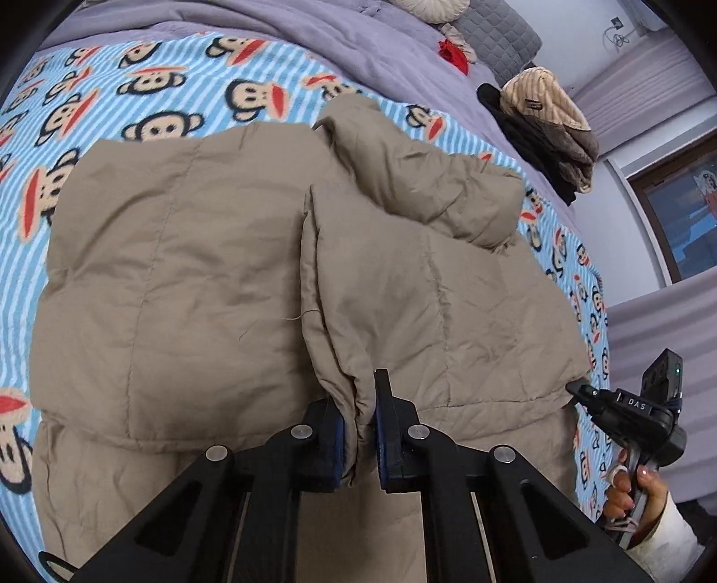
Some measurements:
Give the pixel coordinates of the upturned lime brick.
This image doesn't seem to have an upturned lime brick in it.
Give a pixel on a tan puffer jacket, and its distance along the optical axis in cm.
[201, 250], 11.5 cm
